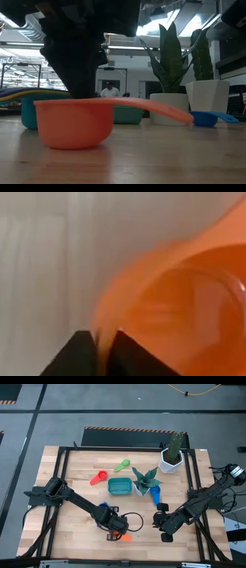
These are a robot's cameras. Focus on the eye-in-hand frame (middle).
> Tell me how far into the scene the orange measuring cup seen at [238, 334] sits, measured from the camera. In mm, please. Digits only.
143
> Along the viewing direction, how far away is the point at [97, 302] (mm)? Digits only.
138
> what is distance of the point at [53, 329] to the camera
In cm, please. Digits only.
14.1
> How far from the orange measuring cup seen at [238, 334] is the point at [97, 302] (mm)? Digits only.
49
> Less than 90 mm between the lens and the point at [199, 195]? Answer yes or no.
no
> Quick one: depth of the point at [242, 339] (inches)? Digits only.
5.6
